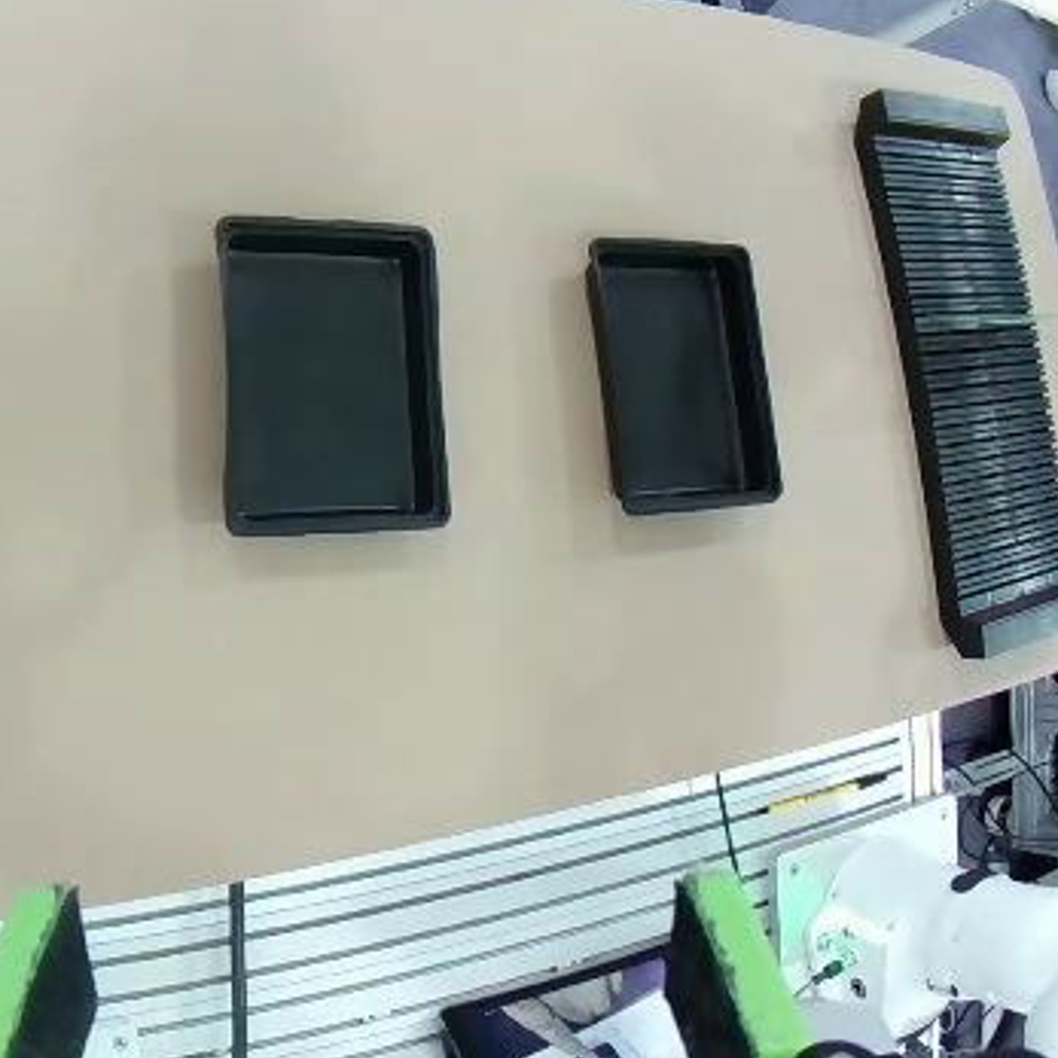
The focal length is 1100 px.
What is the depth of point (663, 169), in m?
0.761
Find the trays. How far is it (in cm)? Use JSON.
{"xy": [333, 376], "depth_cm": 67.2}
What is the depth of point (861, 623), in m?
0.814
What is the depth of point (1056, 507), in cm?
87.8
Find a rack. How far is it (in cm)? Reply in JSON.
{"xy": [974, 370], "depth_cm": 84.3}
